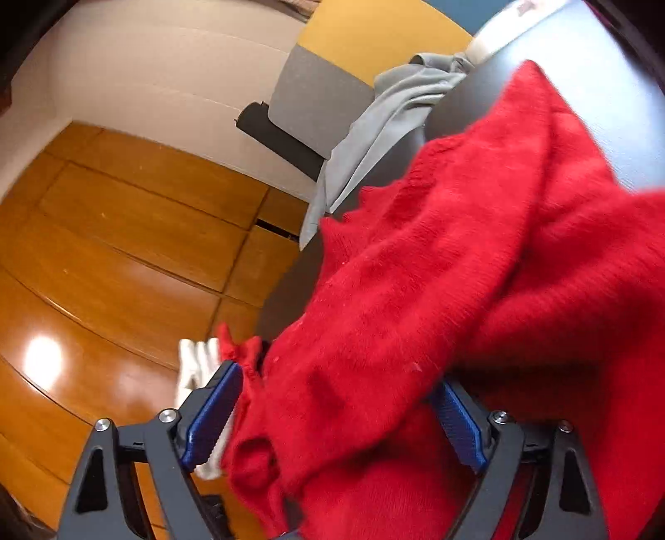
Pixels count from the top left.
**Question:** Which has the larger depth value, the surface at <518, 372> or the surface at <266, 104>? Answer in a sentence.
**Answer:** It would be the surface at <266, 104>.

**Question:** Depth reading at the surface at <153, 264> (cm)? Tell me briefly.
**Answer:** Maybe 94.5cm.

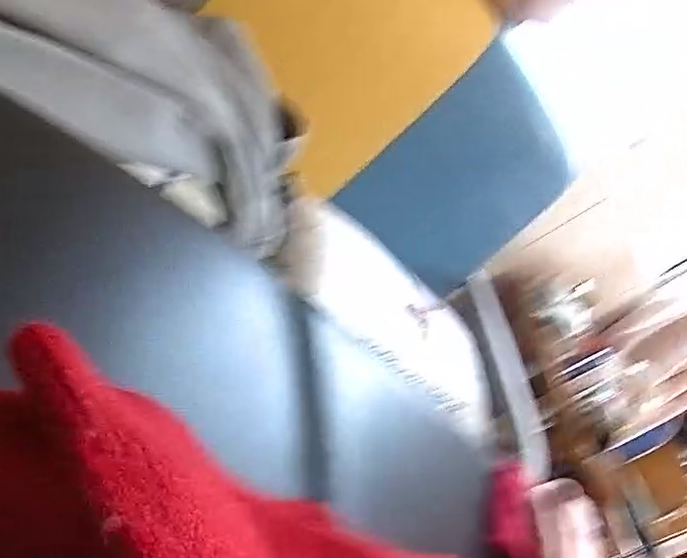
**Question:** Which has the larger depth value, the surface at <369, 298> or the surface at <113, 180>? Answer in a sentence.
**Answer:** It would be the surface at <369, 298>.

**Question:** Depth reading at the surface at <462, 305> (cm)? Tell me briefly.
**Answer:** Maybe 129.8cm.

